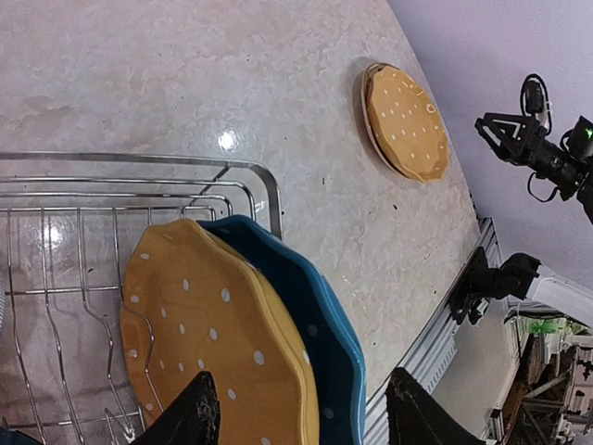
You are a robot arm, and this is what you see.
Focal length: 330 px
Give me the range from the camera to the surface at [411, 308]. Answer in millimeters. Roughly 489 mm
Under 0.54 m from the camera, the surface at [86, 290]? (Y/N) Y
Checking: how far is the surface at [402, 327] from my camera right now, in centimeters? Roughly 47.0 cm
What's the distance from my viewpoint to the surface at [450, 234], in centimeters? Roughly 58.9 cm
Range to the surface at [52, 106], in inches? Roughly 8.7 in
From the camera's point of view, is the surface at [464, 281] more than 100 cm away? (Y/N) N
